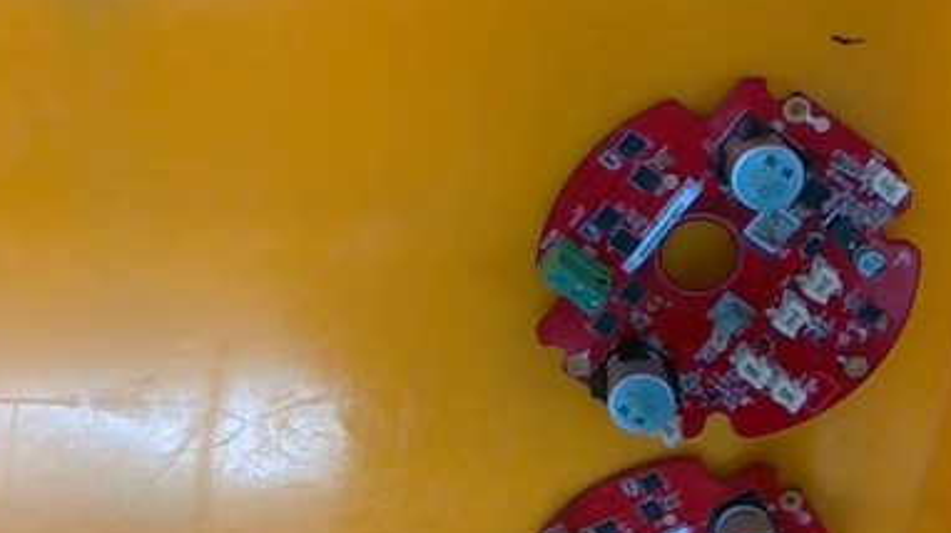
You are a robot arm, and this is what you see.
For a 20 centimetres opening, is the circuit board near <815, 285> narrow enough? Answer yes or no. Yes.
